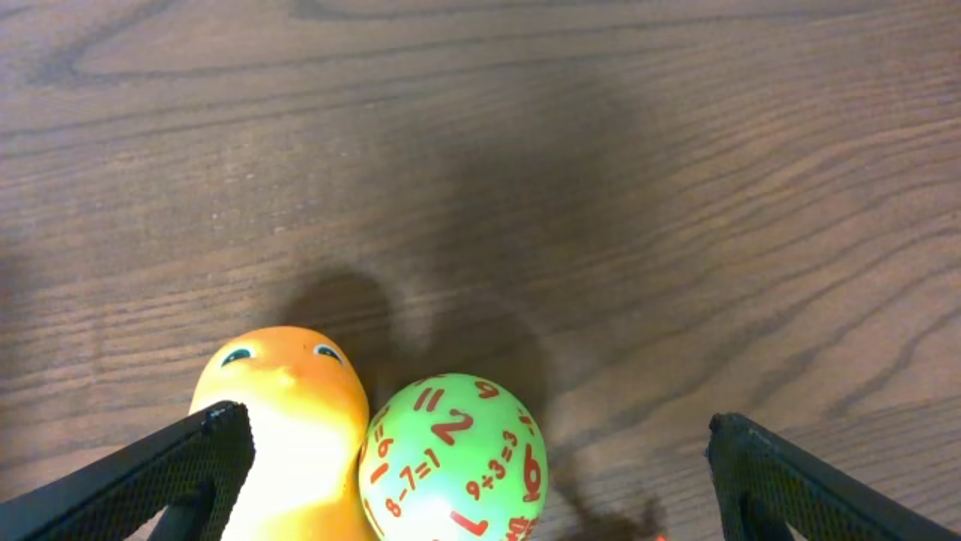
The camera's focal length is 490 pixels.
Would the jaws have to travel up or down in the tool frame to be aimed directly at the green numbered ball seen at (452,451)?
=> down
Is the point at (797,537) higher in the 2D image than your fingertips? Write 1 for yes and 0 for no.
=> 0
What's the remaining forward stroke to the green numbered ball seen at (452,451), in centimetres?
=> 3.9 cm
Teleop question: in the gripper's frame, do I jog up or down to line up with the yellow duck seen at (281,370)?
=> down
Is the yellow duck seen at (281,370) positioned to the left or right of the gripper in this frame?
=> left
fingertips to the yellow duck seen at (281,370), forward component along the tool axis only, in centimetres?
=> 5.6 cm
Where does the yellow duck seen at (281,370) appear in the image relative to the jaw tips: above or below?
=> above
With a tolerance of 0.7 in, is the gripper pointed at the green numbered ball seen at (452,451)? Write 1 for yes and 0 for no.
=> 0
